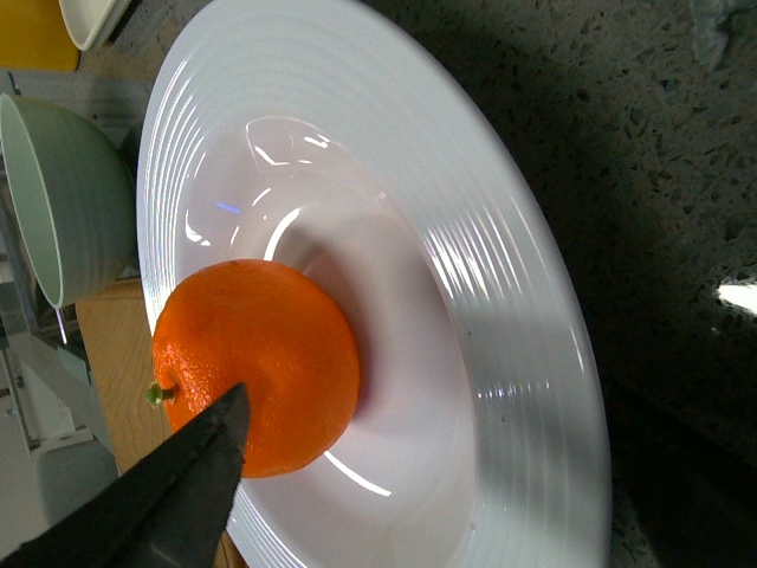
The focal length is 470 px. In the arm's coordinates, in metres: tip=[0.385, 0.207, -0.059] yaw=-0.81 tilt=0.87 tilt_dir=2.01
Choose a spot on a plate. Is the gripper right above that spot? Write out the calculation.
Plate: at (311, 142)
Spot straight below the gripper: (435, 386)
Error right in the picture ≈ -0.061 m
Error up in the picture ≈ 0.052 m
Picture right, in the arm's axes = (cos(yaw), sin(yaw)) = (cos(-0.81), sin(-0.81)) = (0.689, -0.724)
Picture up, in the arm's axes = (-sin(yaw), cos(yaw)) = (0.724, 0.689)
Move = error right * picture right + error up * picture up = -0.061 * (0.689, -0.724) + 0.052 * (0.724, 0.689) = (-0.004, 0.080) m
Target = tip + move = (0.385, 0.207) + (-0.004, 0.080) = (0.381, 0.287) m
Length of the move = sqrt((-0.004)^2 + 0.080^2) = 0.080 m
Lined up (within 0.02 m)? 0.080 >= 0.02, so no
